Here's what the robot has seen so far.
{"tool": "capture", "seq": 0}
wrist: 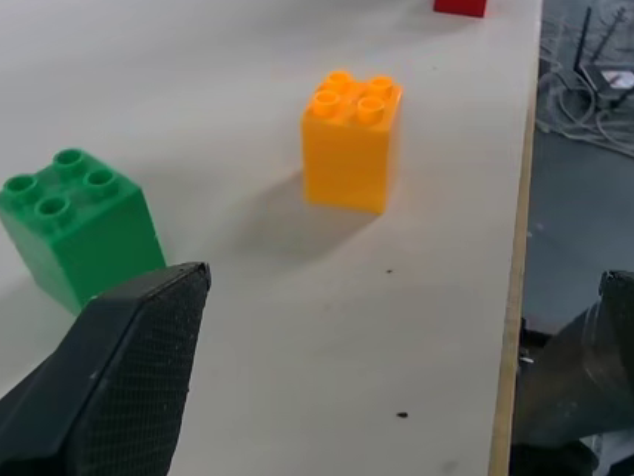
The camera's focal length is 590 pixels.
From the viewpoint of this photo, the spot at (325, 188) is 220 millimeters away.
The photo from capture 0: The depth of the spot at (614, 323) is 96 millimeters.
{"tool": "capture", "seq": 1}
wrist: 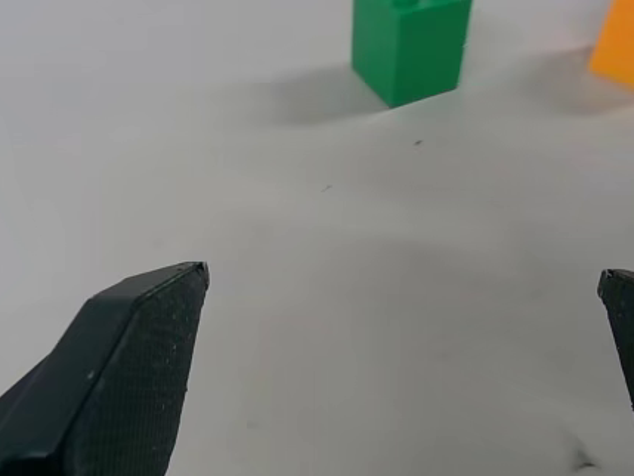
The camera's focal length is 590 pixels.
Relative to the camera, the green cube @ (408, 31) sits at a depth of 202 millimeters.
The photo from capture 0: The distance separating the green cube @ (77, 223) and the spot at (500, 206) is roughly 142 millimeters.
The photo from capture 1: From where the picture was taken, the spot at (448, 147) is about 199 millimeters away.
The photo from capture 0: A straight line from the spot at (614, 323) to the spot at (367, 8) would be 292 millimeters long.
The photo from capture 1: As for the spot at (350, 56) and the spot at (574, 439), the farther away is the spot at (350, 56).
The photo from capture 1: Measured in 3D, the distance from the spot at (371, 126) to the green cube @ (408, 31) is 35 millimeters.
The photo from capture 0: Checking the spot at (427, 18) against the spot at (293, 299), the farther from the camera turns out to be the spot at (427, 18).
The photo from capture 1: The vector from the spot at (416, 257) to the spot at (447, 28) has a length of 95 millimeters.
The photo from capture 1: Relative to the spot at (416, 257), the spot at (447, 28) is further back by 45 millimeters.
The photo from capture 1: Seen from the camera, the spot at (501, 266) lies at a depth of 158 millimeters.
